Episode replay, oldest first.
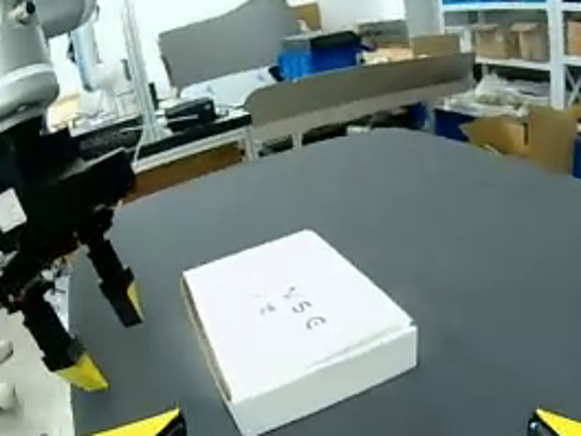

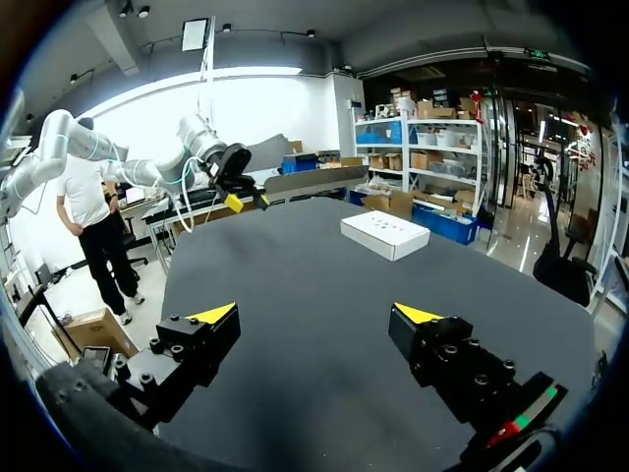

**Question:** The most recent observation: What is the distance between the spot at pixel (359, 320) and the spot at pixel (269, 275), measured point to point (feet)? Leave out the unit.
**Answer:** 0.7

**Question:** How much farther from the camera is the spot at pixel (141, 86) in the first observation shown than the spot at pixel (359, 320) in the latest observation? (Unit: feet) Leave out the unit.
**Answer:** 3.7

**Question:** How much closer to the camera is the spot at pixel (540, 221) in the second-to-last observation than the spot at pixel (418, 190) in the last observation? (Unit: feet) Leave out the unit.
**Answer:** 8.1

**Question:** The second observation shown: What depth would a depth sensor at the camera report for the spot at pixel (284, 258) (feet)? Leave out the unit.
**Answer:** 1.5

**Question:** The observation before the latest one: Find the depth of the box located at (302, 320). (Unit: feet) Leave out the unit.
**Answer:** 1.1

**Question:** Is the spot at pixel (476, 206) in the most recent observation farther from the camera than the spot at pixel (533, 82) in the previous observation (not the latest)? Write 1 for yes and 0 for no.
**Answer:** 0

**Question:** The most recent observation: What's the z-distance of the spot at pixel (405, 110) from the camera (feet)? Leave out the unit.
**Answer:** 8.0

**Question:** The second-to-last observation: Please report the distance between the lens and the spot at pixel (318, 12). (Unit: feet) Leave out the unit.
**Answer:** 11.7

